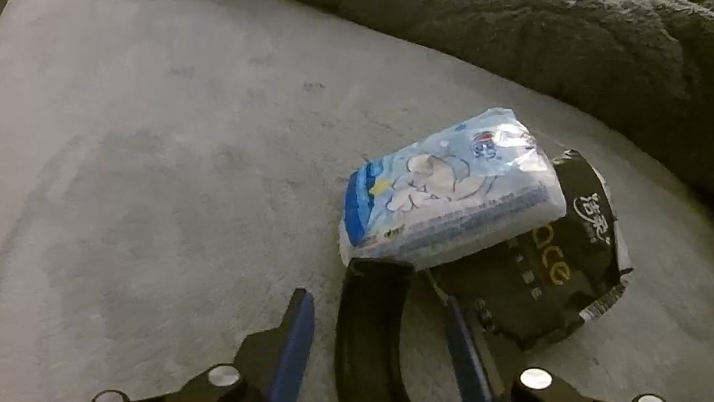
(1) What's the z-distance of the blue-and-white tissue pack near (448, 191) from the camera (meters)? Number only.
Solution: 0.129
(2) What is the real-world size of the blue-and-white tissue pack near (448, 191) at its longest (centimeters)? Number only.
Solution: 7.5
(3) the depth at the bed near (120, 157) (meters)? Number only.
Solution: 0.155
